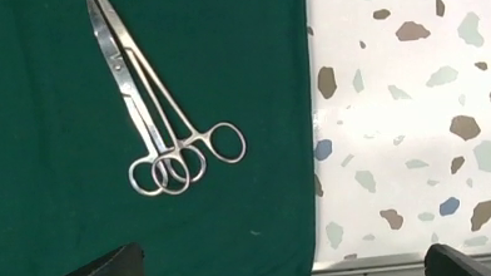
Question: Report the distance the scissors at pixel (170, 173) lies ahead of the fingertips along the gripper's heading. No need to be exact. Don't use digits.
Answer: one hundred forty-nine millimetres

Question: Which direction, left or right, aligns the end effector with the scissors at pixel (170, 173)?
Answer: left

